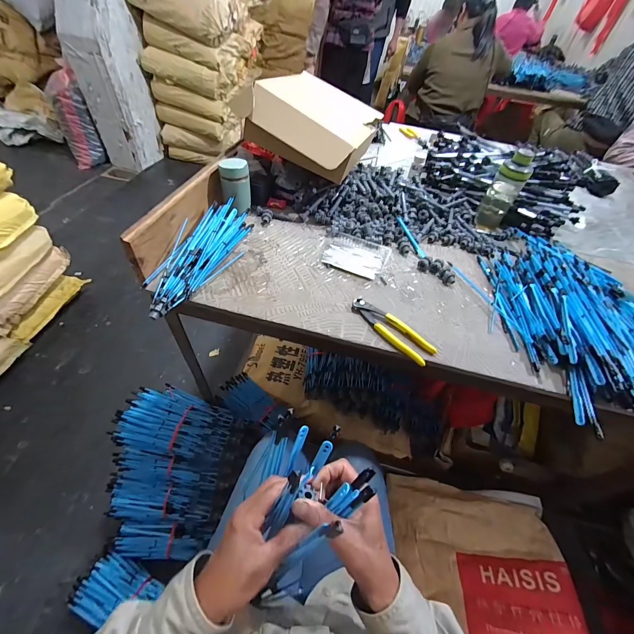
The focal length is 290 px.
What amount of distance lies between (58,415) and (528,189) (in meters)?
1.676

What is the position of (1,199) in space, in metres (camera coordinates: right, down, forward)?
(-1.134, -0.423, 1.050)

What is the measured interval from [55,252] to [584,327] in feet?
5.810

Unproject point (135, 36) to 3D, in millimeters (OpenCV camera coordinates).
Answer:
(-1107, -1714, 1784)

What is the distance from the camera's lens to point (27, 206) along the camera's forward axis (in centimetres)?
112.6

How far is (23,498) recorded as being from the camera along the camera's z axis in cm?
92.2

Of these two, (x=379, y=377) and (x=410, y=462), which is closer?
(x=379, y=377)

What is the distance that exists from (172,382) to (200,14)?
205.3 cm

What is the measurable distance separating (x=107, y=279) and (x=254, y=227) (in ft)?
3.895

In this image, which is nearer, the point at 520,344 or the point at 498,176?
the point at 520,344

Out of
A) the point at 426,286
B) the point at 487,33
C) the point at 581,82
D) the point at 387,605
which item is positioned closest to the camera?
the point at 387,605

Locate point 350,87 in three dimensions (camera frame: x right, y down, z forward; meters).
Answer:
(0.232, -1.606, 2.042)

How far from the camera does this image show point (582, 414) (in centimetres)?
44.8

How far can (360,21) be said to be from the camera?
1776mm

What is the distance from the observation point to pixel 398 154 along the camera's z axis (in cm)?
102.7

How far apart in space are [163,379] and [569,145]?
2367 mm

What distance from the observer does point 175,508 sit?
792 mm

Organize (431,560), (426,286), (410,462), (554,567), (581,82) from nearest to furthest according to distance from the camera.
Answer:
(426,286) < (554,567) < (431,560) < (410,462) < (581,82)

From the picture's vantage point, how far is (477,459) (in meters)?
0.935

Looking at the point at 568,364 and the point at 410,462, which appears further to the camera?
the point at 410,462

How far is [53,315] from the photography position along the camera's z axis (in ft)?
4.182

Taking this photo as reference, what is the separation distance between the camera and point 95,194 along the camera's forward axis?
72.86 inches

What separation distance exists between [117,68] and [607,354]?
260.5cm
